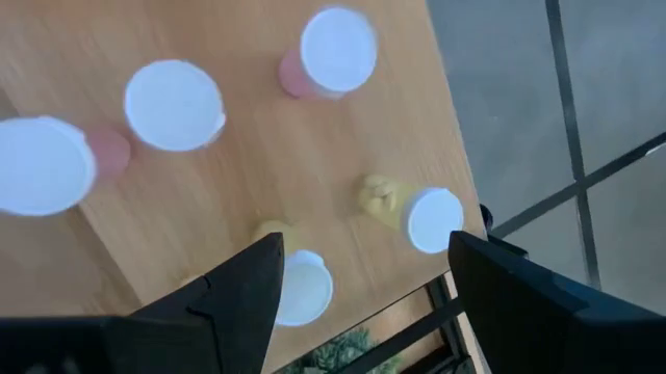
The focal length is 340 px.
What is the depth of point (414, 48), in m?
0.185
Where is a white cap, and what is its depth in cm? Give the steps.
Position in the image: (174, 109)
Endpoints: (175, 60), (175, 150)
Apparent size = 150 - 60 = 90 px
Real size: about 2.6 cm
Distance = focal length * real size / apparent size = 340 * 2.6 / 90 = 9.8 cm
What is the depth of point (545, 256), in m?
1.720
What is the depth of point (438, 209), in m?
0.136
